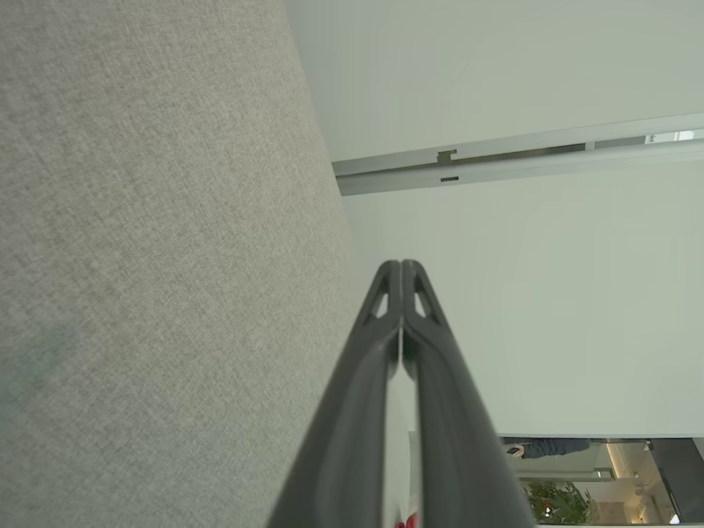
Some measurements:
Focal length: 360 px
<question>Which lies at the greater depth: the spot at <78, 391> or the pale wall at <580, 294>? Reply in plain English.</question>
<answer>Of the spot at <78, 391> and the pale wall at <580, 294>, the more distant from the viewpoint is the pale wall at <580, 294>.</answer>
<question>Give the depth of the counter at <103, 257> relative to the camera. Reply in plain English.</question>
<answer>From the lens, the counter at <103, 257> is about 15.2 centimeters away.</answer>
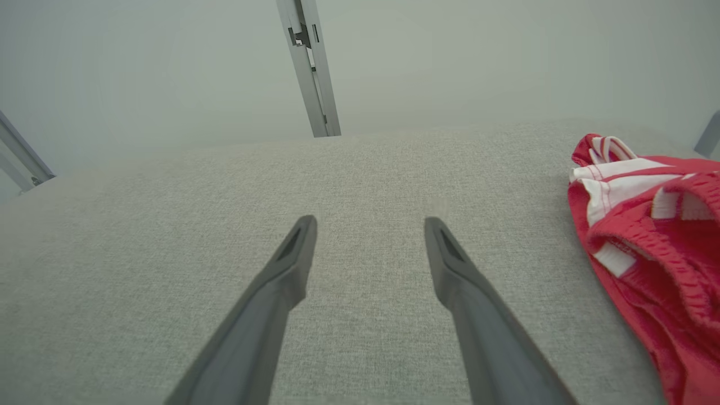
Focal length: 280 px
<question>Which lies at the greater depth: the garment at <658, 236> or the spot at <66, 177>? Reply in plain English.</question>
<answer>Of the garment at <658, 236> and the spot at <66, 177>, the more distant from the viewpoint is the spot at <66, 177>.</answer>
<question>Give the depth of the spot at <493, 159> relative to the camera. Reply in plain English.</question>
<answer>From the lens, the spot at <493, 159> is about 30.4 centimeters away.</answer>
